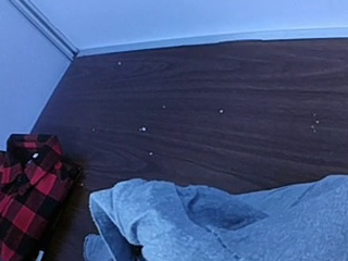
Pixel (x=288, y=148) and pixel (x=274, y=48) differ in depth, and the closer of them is pixel (x=288, y=148).
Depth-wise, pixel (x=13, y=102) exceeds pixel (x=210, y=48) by 224 millimetres.
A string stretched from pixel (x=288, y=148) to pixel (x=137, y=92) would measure 316 millimetres.
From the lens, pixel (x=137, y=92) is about 651 millimetres away.
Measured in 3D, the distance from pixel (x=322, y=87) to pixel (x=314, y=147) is 87 millimetres.
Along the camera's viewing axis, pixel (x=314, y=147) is 403 millimetres out.
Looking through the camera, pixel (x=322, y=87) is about 438 millimetres away.
